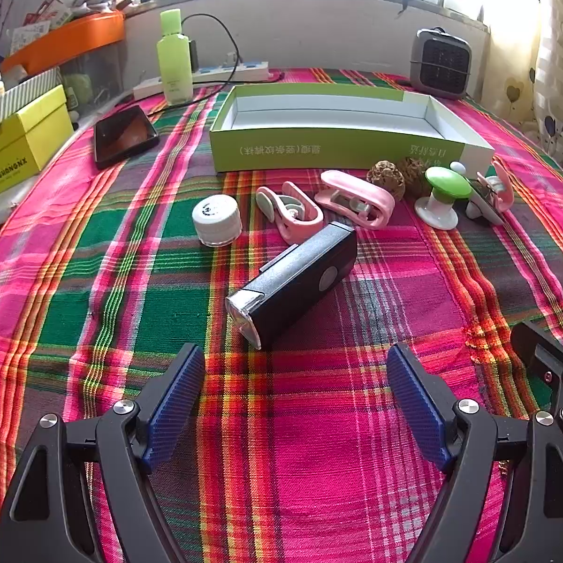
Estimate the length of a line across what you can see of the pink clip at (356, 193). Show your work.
True span ≈ 2.5 cm
Edge pixels: (346, 217), (363, 179)
Apparent span = √((363 − 346)² + (217 − 179)²) = 42 px
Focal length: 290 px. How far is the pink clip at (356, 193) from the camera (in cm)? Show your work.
Depth = focal length × true span ÷ apparent span = 290 × 2.5 ÷ 42 = 17.3 cm
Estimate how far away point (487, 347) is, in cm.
12.0
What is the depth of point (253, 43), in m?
0.51
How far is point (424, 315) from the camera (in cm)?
13.3
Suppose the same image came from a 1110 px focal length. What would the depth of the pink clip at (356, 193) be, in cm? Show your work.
Depth = focal length × true span ÷ apparent span = 1110 × 2.5 ÷ 42 = 66.1 cm
